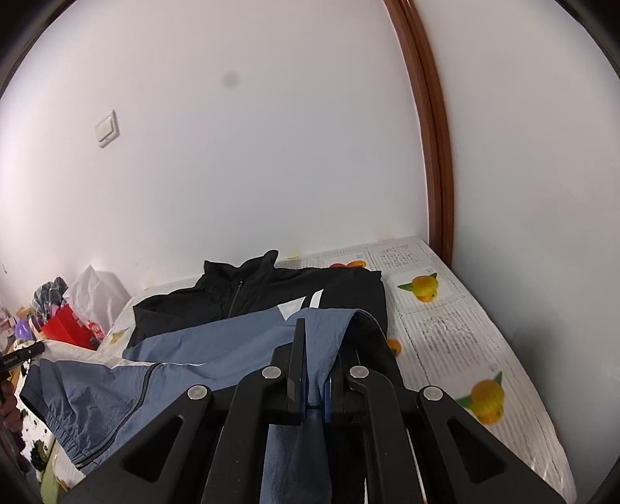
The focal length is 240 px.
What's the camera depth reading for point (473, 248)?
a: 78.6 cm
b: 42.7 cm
b
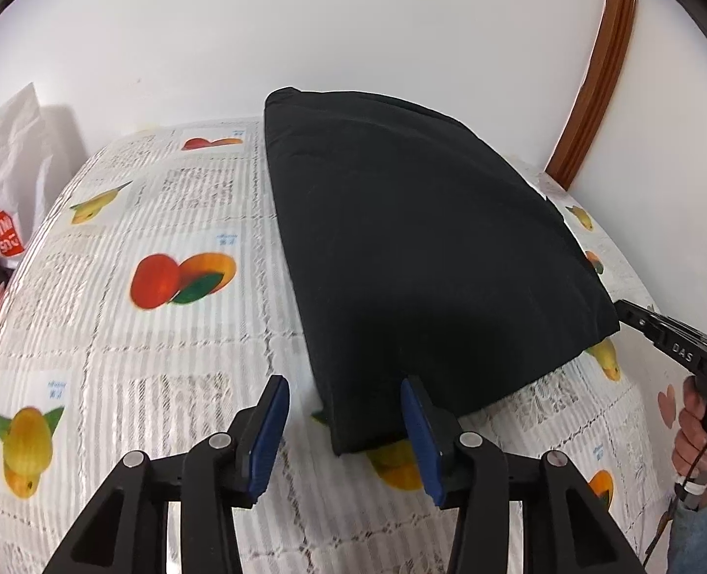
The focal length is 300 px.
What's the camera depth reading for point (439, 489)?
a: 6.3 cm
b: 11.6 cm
a
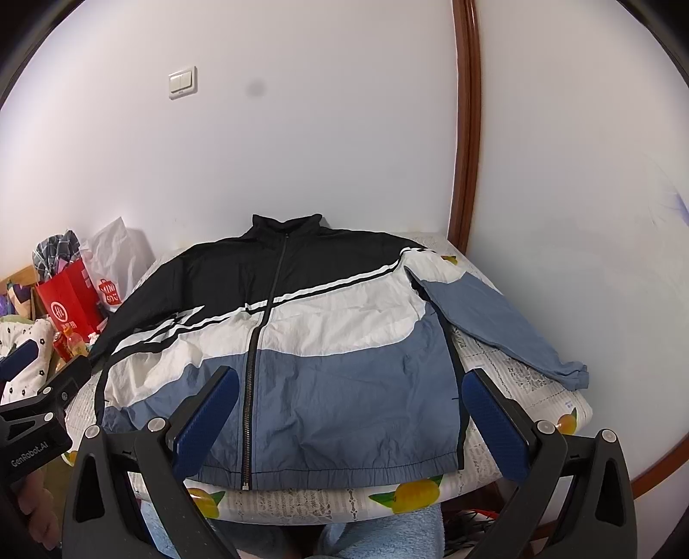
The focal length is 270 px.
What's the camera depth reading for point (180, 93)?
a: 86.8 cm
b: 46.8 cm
b
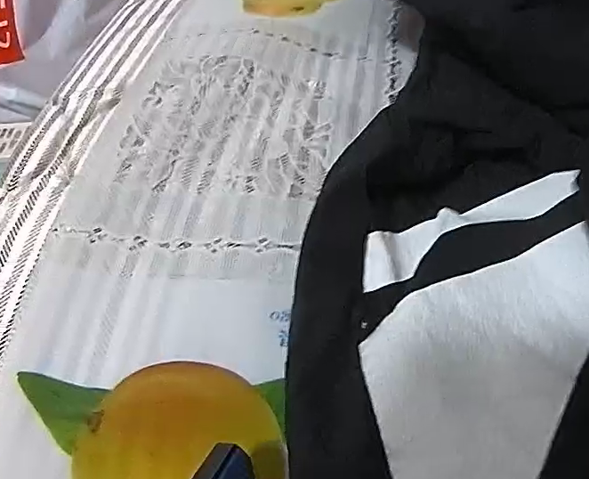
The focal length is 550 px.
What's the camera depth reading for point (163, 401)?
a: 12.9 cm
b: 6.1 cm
a
